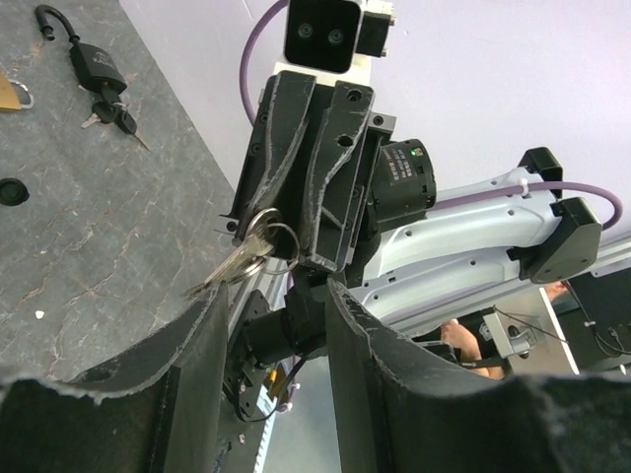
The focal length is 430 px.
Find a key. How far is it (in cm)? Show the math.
Pixel: (126, 123)
Edges: (118, 113), (150, 150)
Apparent span = sqrt((150 - 118)^2 + (150 - 113)^2) = 49 px
Actual span ≈ 6.1 cm
Distance from the camera = focal length * actual span / apparent span = 430 * 6.1 / 49 = 53.5 cm
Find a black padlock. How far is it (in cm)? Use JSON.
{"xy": [97, 73], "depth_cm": 48.3}
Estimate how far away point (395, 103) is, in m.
0.706
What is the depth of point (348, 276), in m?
0.374
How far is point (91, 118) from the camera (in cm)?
47.7
